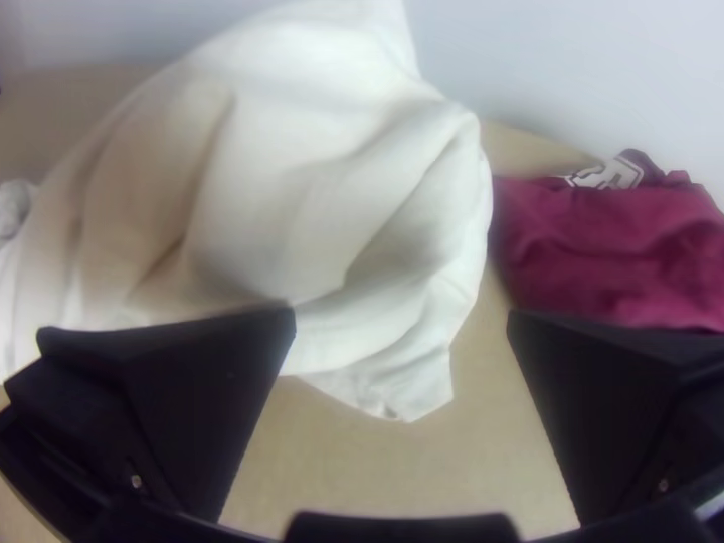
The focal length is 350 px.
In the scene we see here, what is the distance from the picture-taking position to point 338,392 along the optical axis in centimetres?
14.6

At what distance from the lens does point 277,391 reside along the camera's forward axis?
0.147 metres

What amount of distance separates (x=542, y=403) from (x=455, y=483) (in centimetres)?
7.4

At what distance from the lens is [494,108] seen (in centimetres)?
38.0

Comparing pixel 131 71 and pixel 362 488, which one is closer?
pixel 362 488

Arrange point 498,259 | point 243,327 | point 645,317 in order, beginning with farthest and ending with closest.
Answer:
point 498,259 > point 645,317 > point 243,327

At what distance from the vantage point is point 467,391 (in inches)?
5.95

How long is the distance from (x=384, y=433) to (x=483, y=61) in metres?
0.395

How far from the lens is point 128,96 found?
27.3 centimetres

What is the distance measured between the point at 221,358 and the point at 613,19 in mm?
451

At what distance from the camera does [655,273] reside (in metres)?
0.156

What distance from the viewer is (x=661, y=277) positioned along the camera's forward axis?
0.152 m

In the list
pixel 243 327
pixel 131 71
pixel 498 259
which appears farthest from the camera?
pixel 131 71

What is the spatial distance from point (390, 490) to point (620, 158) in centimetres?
30.9

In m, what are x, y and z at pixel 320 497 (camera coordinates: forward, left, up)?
(0.122, 0.020, -0.095)

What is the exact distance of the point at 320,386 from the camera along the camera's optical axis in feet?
0.485

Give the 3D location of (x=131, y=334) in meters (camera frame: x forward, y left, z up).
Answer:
(0.056, 0.045, -0.014)

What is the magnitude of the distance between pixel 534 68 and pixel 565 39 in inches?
2.20

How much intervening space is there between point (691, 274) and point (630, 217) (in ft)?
0.200

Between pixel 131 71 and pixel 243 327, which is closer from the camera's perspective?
pixel 243 327

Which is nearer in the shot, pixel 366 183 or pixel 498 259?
pixel 366 183

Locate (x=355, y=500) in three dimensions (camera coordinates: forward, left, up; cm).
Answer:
(12.2, 0.6, -9.7)

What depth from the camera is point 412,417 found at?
143mm
